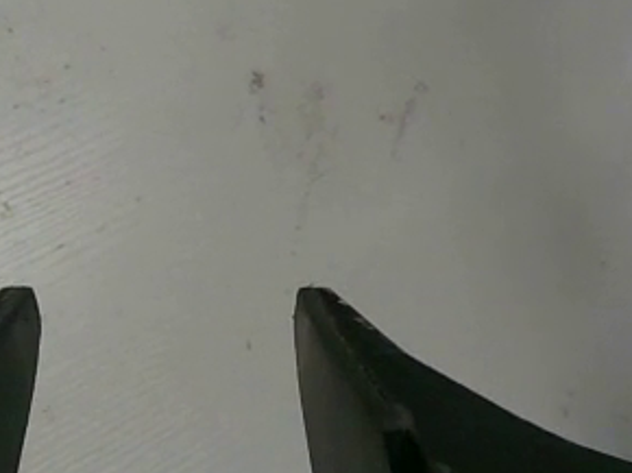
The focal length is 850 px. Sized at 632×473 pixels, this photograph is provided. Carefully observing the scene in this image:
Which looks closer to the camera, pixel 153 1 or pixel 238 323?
pixel 238 323

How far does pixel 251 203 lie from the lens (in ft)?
1.12

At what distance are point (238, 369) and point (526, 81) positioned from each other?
0.849 feet

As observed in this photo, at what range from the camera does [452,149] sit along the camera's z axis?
1.402ft

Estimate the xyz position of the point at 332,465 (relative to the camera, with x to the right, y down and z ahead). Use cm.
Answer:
(0.2, 3.2, 12.1)

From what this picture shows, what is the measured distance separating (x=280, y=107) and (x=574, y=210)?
0.606 feet

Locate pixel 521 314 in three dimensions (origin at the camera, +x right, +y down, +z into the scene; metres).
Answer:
(0.095, 0.036, 0.418)

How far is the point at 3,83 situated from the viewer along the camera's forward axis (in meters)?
0.29

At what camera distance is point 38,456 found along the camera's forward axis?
259 millimetres

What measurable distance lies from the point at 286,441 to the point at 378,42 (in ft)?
0.67

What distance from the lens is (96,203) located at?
0.30m

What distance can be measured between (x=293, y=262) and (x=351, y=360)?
0.24m

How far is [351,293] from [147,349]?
0.10 m

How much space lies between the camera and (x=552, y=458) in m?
0.08

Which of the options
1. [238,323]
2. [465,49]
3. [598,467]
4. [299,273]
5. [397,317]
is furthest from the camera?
[465,49]

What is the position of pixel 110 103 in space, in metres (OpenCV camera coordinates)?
(-0.079, -0.051, 0.317)

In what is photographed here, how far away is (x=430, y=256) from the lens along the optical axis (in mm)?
394

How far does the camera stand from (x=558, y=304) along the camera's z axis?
43.6 cm

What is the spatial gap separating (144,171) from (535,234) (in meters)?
0.21

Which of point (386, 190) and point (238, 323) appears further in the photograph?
point (386, 190)

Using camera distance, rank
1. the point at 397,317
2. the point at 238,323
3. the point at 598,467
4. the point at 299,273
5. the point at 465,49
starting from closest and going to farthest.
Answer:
the point at 598,467, the point at 238,323, the point at 299,273, the point at 397,317, the point at 465,49

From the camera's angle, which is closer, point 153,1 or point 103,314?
point 103,314

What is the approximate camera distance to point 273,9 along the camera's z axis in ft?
1.27
